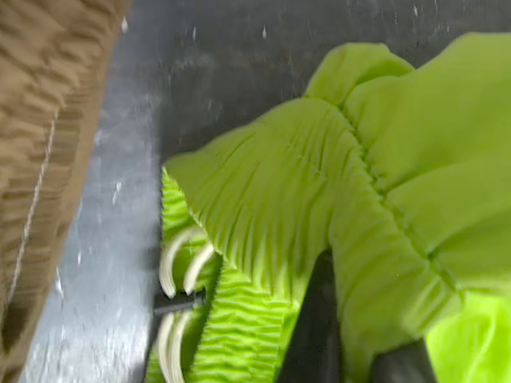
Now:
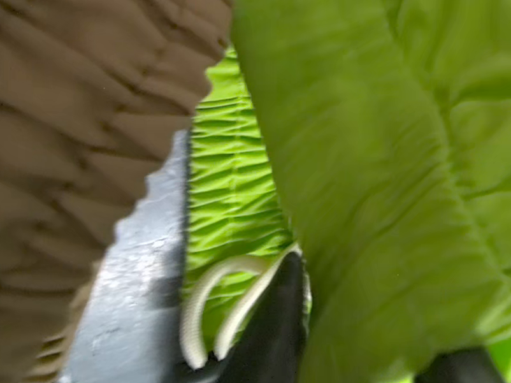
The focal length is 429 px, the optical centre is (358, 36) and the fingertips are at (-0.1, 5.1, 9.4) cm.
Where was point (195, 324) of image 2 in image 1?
[169, 269]
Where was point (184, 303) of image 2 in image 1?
[161, 258]
